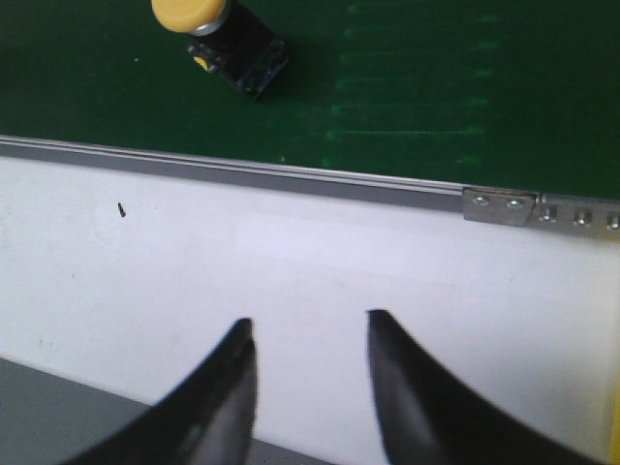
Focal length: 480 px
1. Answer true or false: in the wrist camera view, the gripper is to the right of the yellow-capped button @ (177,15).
true
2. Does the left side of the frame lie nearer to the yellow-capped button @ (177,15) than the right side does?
yes
